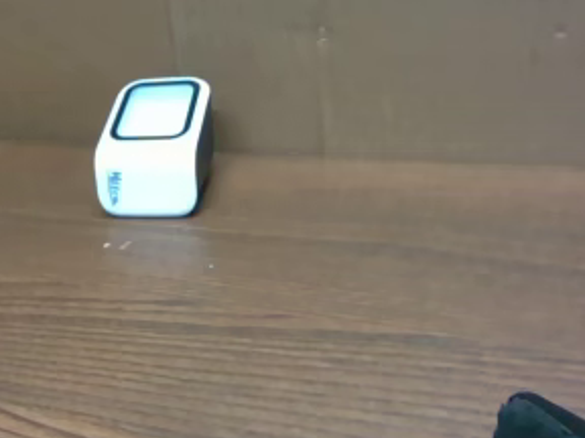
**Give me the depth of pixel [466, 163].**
Roughly 24.6 in

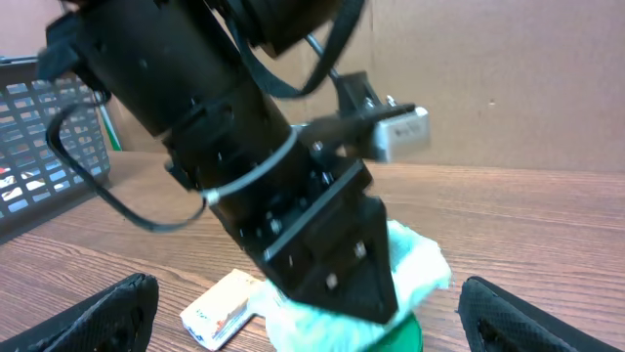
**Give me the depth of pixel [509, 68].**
Roughly 19.3 in

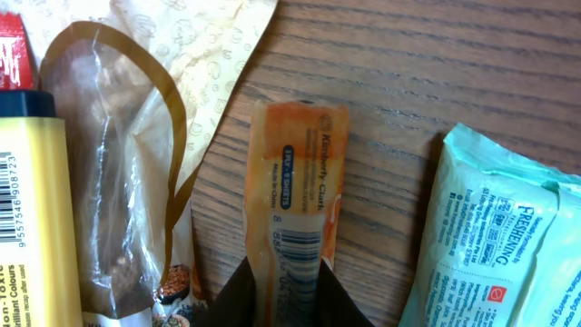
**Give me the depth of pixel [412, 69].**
Roughly 4.5 in

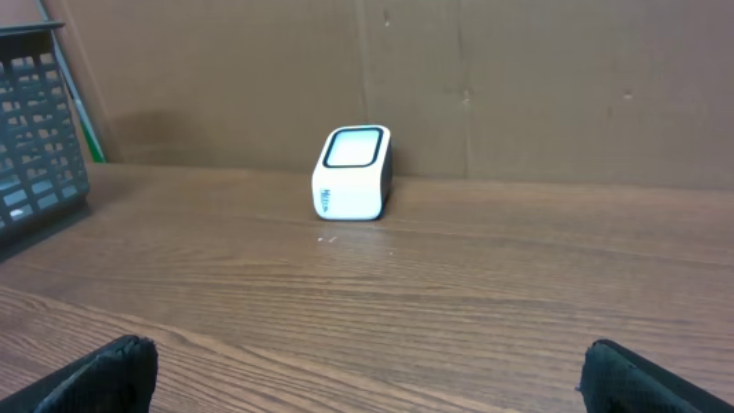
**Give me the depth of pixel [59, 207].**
Roughly 25.5 in

